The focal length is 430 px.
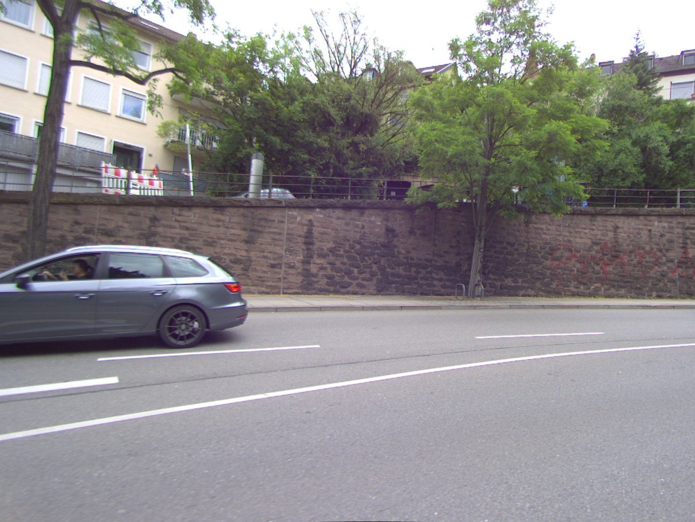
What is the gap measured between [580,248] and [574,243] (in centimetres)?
33

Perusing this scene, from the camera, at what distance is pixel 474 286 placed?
16.6m

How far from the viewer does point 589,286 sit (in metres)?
17.5

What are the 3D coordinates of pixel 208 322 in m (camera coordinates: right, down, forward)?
(-2.08, 0.88, 6.56)

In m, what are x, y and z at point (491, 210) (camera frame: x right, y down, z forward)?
(5.05, -1.71, 14.78)

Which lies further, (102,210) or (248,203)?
(248,203)

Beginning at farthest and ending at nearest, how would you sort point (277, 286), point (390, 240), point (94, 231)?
point (390, 240) > point (277, 286) > point (94, 231)

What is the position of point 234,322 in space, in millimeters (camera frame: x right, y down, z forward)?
(-1777, 933, 6863)

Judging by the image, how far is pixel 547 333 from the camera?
26.7 ft

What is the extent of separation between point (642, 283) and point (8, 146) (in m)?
28.0

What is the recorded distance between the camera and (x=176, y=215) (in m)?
14.0

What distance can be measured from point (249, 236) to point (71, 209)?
5.10 m

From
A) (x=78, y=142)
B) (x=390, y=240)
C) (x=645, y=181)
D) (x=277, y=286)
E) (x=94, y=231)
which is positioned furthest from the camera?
(x=645, y=181)

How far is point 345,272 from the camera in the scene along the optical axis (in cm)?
1578

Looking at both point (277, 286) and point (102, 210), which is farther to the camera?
point (277, 286)

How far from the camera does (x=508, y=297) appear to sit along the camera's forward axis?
14.5 m

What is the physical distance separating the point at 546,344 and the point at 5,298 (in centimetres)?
792

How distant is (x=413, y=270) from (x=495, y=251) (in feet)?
12.2

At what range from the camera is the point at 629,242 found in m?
17.8

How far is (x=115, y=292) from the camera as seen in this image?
609 centimetres

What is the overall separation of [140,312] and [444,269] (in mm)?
12538

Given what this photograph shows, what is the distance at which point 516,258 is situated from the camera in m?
17.3

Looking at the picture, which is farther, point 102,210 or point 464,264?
point 464,264
